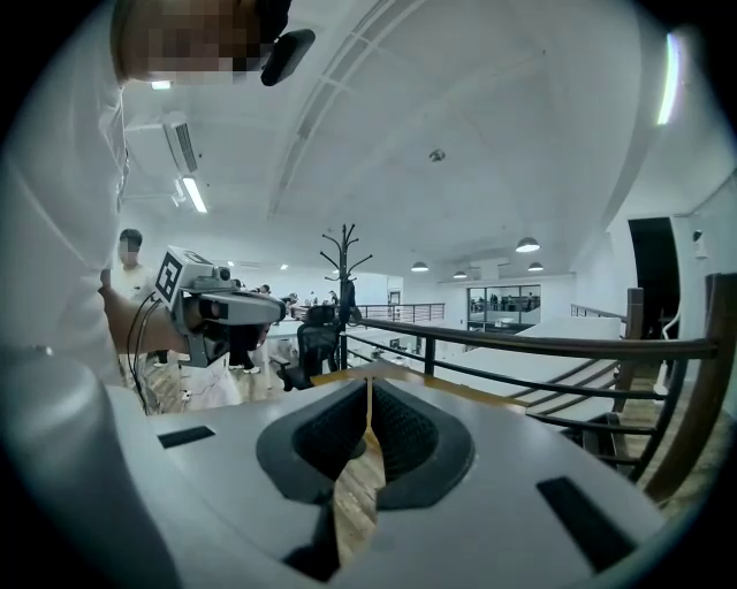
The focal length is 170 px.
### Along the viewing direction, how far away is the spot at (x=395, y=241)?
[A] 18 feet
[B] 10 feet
A

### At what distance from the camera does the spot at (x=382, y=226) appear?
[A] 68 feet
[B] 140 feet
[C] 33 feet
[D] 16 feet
D

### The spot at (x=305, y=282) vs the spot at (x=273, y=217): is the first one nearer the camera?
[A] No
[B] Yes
A

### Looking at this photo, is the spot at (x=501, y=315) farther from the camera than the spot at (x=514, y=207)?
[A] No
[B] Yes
B

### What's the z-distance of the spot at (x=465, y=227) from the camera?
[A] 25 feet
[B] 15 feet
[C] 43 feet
B

